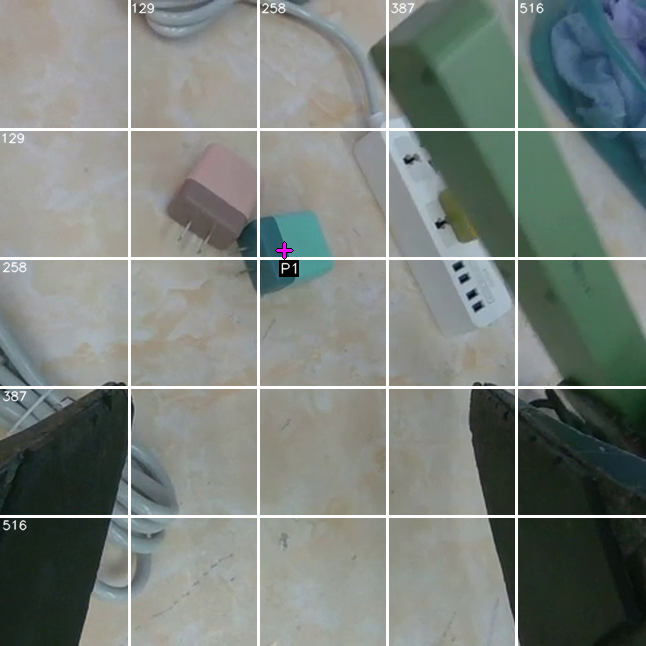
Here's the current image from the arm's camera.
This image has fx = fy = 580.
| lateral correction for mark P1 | left: 0.3 in |
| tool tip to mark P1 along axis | 6.6 in |
